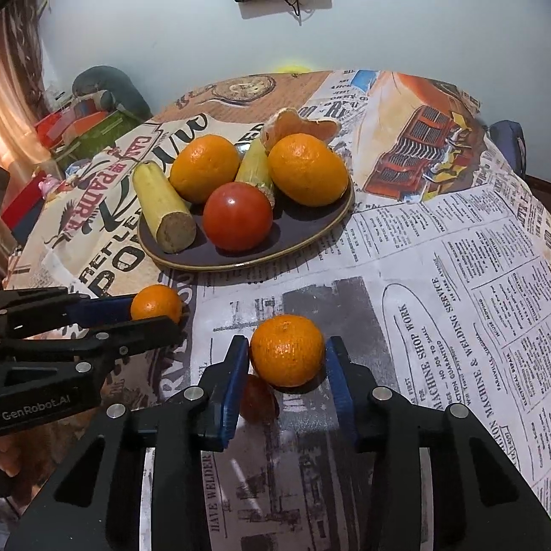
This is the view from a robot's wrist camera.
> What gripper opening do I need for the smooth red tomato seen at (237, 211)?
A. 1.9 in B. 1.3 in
A. 1.9 in
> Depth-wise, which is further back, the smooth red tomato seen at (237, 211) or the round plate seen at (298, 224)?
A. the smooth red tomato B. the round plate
B. the round plate
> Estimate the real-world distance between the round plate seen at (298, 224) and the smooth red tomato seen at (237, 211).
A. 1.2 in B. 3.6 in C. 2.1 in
C. 2.1 in
